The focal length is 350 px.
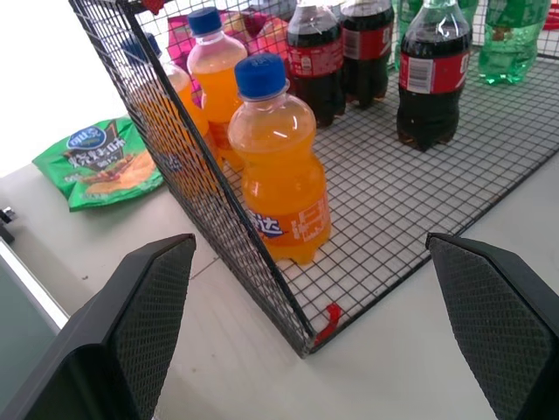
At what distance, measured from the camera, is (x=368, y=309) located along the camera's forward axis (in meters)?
0.246

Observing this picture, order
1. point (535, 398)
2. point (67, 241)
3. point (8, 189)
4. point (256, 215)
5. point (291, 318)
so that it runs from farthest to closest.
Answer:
point (8, 189) → point (67, 241) → point (256, 215) → point (291, 318) → point (535, 398)

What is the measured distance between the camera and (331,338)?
0.237 meters

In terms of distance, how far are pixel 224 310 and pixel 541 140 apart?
0.348 meters

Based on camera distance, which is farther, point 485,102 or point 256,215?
point 485,102

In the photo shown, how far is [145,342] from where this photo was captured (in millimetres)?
70

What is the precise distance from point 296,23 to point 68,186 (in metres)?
0.326

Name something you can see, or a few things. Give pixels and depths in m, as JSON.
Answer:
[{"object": "green bottles", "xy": [507, 35], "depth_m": 0.389}]

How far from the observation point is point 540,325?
0.200 feet

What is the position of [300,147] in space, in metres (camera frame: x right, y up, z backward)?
(0.013, 0.041, -0.223)

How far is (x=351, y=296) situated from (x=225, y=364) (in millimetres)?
103

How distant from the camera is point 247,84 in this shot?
0.204 m

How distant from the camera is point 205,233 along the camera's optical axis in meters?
0.318

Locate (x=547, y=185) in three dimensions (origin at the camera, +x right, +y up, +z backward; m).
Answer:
(0.234, 0.023, -0.297)

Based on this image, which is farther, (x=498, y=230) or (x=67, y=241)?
(x=67, y=241)

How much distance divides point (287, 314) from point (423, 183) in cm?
19.8

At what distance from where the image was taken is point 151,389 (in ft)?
0.235

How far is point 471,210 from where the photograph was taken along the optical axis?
0.962ft
